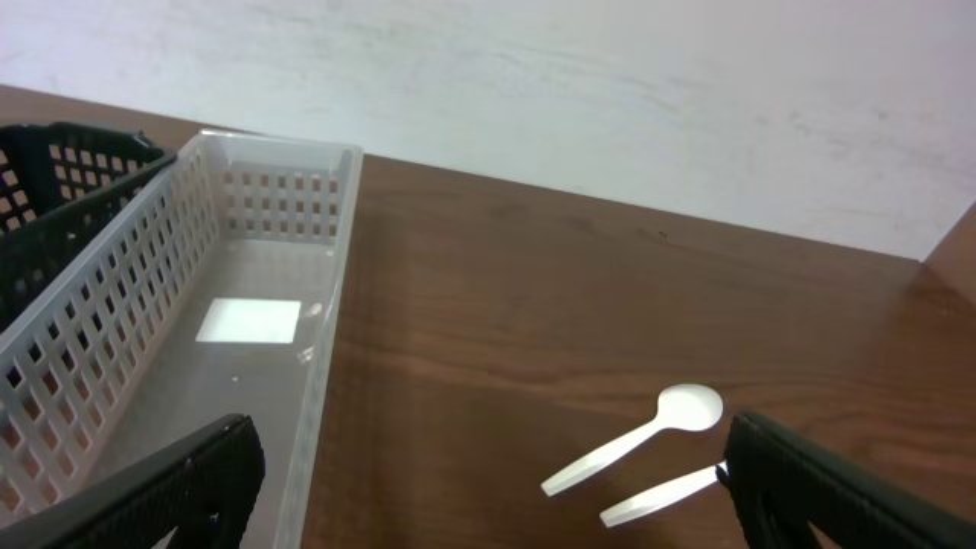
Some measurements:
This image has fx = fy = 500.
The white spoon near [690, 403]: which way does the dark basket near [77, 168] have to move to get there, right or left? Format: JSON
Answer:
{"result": "right"}
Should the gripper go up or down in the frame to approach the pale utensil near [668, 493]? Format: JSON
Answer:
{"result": "down"}
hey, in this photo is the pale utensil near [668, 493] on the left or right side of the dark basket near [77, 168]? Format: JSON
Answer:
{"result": "right"}
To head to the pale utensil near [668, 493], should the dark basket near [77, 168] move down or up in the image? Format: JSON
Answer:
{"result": "down"}
